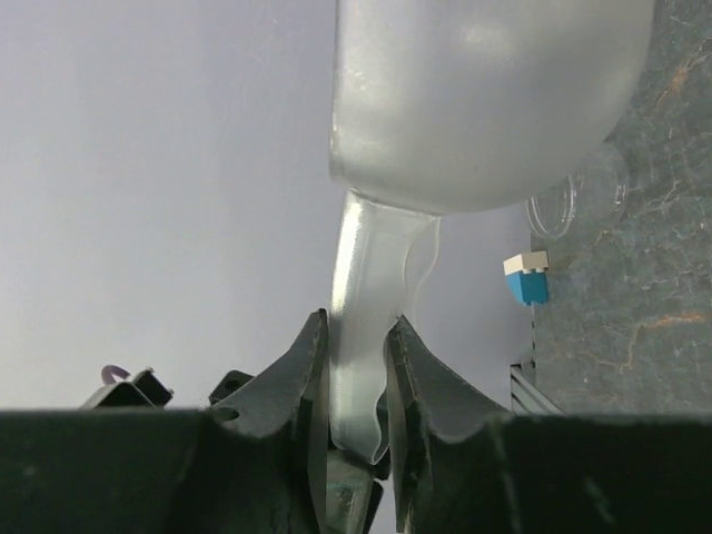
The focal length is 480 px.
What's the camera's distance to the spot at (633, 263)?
0.398 meters, roughly.
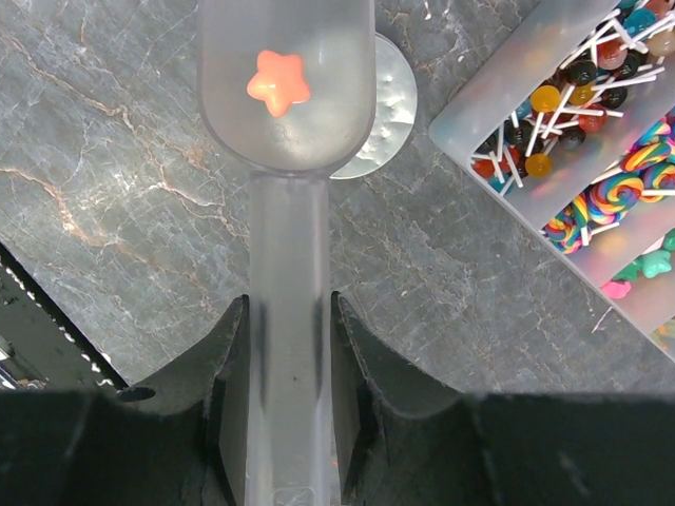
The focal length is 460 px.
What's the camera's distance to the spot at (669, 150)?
0.262 meters, roughly.
